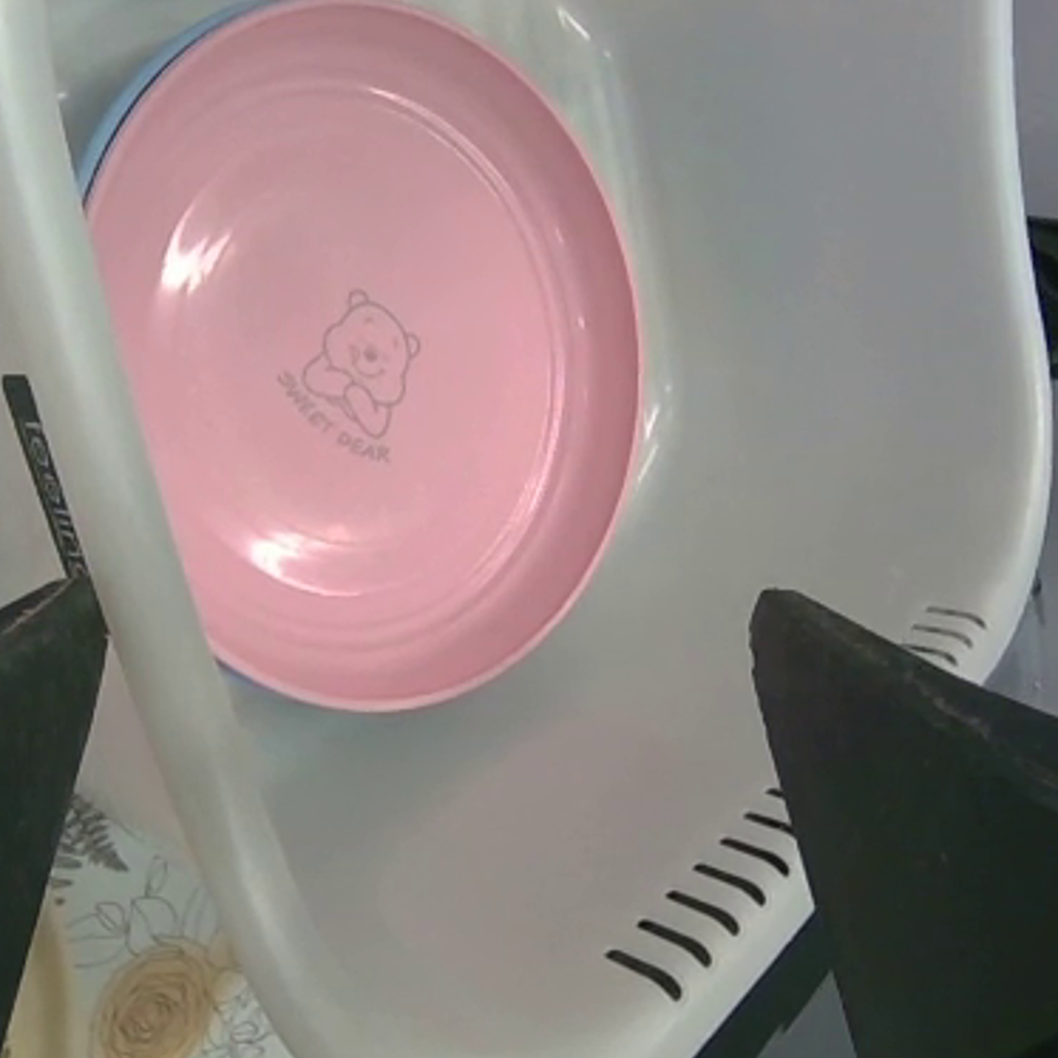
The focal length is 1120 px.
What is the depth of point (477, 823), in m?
0.306
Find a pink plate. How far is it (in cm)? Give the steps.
Position in the image: (364, 265)
Opposite edges: (287, 1), (482, 683)
Span in pixels = √((482 − 287)² + (683 − 1)²) = 709 px
Physical span ≈ 20.0 cm
Depth = focal length × physical span ÷ span in pixels = 1120 × 20.0 ÷ 709 = 31.6 cm
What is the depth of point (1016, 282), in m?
0.371
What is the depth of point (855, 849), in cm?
11.4
